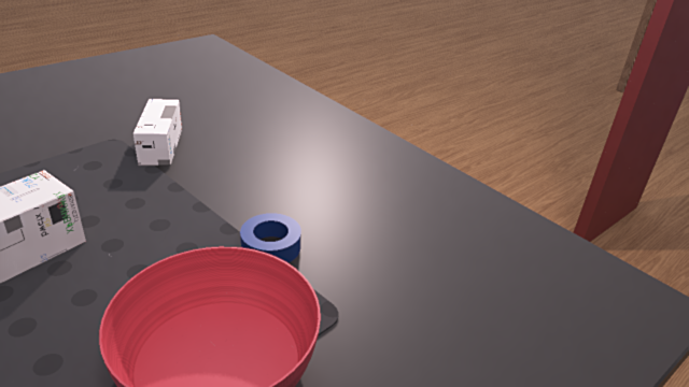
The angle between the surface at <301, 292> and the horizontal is 80 deg.
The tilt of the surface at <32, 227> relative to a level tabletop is 90 deg.
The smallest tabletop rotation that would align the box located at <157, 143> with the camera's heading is 8 deg.
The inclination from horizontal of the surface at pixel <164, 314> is 64 deg.
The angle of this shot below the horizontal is 34 deg.
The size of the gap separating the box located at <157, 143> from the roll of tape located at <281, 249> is 15.6cm.
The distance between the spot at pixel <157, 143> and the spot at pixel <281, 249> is 21.6cm.
